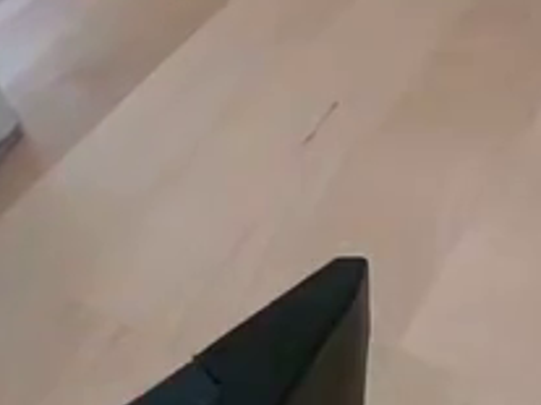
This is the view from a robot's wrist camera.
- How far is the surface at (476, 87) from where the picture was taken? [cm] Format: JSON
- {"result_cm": 29.9}
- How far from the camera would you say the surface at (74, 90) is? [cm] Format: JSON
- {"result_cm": 33.8}
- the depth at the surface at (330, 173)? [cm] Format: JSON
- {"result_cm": 28.5}
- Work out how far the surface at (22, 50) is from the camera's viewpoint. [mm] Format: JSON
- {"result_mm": 360}
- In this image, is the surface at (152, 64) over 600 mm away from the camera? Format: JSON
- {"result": false}
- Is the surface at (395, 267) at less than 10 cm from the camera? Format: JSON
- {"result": false}
